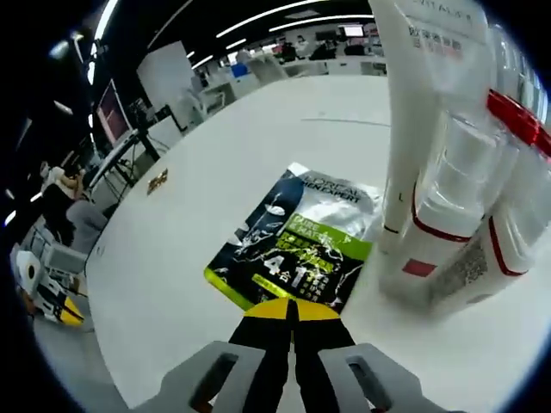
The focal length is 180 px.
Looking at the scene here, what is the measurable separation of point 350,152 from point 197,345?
0.273m

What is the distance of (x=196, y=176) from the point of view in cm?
28.5

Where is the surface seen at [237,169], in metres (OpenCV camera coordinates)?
(-0.075, -0.070, 0.259)

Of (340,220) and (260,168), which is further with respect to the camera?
(260,168)

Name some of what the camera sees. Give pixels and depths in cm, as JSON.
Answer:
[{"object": "green sachet", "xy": [299, 237], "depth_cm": 15.1}]

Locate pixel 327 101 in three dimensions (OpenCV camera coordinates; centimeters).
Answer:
(9.7, -27.6, 37.2)

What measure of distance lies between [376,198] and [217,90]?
311.5 cm

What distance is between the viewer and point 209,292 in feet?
0.472

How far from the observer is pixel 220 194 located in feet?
0.754

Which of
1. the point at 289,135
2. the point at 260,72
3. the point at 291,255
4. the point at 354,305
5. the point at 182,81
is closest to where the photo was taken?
the point at 354,305

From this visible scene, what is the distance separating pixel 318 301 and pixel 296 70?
2393 mm

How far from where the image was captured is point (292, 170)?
0.709 ft

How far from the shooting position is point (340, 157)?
0.218 metres

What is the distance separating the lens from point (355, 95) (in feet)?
1.253

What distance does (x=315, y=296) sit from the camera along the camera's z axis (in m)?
0.118

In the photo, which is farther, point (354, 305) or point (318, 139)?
point (318, 139)

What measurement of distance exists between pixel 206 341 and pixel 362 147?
281mm

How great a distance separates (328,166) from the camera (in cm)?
21.0
